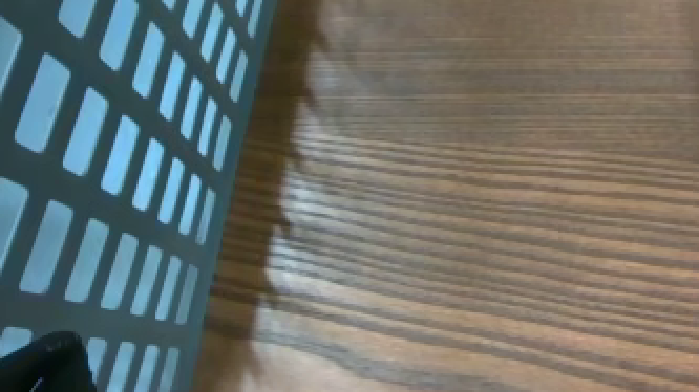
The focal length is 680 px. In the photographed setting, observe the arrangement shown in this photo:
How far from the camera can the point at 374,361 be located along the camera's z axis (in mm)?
349

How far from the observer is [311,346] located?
0.359 meters

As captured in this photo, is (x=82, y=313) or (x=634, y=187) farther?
(x=634, y=187)

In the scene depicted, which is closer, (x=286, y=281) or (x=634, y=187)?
(x=634, y=187)

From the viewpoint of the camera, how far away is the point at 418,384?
34.0 cm

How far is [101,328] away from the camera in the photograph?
0.257m

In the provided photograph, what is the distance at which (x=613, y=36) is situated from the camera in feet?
1.182

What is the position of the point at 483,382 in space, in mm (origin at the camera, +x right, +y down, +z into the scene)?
(65, 89, 332)

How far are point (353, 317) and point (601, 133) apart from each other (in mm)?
161

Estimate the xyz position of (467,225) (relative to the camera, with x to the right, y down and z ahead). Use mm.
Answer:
(62, 15, 354)

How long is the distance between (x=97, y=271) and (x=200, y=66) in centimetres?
10.3

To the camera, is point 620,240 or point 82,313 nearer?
point 82,313

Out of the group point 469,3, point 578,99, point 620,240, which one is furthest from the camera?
point 469,3

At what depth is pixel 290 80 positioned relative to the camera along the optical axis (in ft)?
1.326

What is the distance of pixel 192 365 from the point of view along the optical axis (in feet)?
1.189

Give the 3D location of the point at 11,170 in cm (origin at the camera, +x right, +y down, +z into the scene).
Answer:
(-9.1, -0.7, 19.5)

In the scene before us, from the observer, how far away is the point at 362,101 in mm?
389

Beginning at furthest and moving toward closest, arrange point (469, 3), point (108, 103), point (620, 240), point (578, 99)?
point (469, 3) > point (578, 99) > point (620, 240) > point (108, 103)

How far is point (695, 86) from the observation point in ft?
1.119

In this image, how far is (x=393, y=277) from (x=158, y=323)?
115mm

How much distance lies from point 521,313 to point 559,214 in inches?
2.10

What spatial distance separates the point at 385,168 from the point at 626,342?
0.151 meters

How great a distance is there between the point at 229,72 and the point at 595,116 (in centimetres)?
19.2
